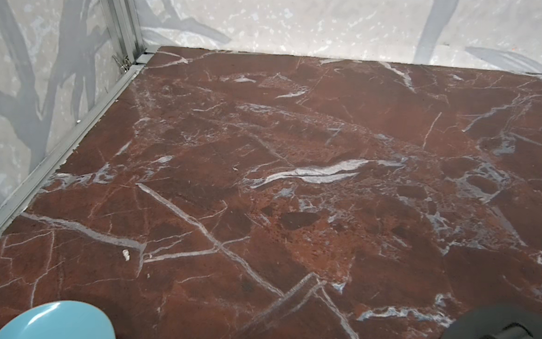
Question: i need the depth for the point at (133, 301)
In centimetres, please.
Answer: 17.6 centimetres

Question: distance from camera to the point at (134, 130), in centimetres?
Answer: 28.8 centimetres

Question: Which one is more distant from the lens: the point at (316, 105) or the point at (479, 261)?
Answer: the point at (316, 105)

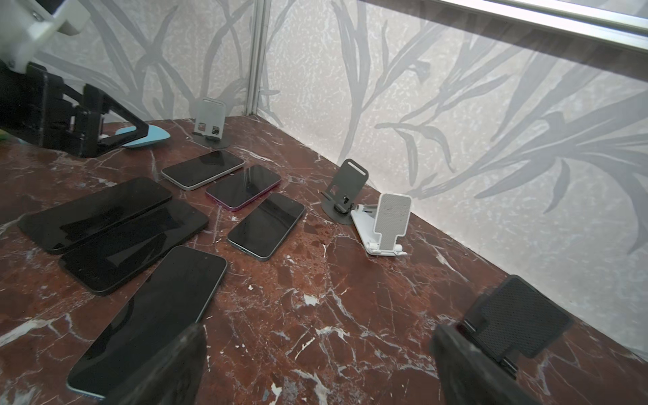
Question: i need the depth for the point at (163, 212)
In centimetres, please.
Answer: 33.0 centimetres

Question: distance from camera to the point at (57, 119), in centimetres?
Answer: 22.2 centimetres

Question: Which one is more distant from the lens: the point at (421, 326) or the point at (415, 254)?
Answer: the point at (415, 254)

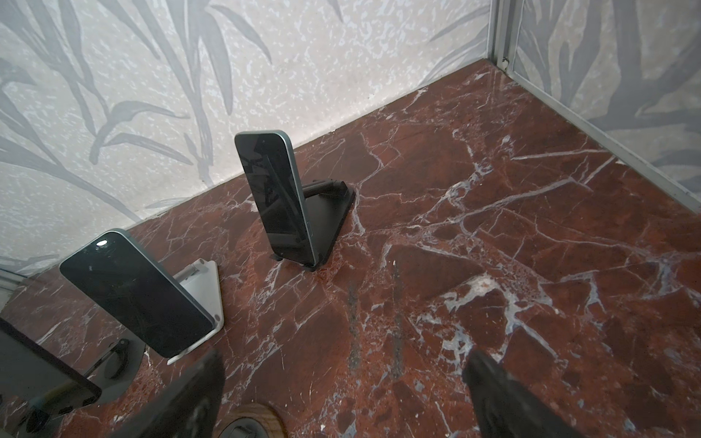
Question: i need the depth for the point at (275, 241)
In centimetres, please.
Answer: 30.4 centimetres

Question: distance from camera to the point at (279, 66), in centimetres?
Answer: 40.8 centimetres

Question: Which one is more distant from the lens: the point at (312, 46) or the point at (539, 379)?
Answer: the point at (312, 46)

